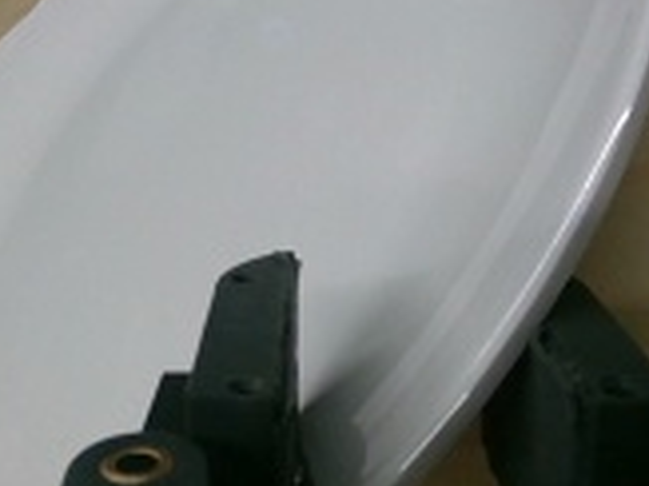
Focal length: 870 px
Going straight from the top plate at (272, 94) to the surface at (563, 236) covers 114mm.
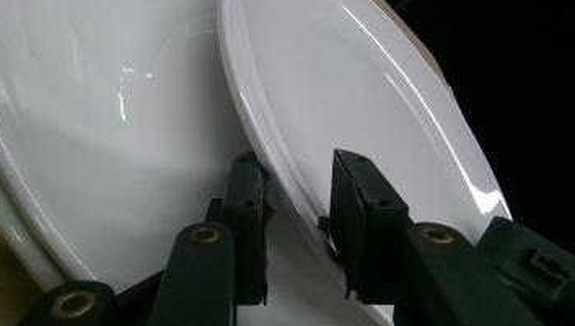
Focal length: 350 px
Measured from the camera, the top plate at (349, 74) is 206mm away.
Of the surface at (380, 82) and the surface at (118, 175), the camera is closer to the surface at (118, 175).
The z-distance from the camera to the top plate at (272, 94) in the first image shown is 185mm.
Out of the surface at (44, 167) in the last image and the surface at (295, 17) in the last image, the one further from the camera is the surface at (295, 17) in the last image.
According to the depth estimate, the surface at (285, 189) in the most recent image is 93mm from the camera.
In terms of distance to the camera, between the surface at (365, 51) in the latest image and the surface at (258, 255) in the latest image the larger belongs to the surface at (365, 51) in the latest image.
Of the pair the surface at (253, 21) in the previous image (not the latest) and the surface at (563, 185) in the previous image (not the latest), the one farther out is the surface at (253, 21) in the previous image (not the latest).
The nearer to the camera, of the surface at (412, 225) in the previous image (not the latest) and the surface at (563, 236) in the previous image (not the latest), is the surface at (563, 236) in the previous image (not the latest).
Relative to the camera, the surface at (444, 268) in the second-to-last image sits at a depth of 114mm.
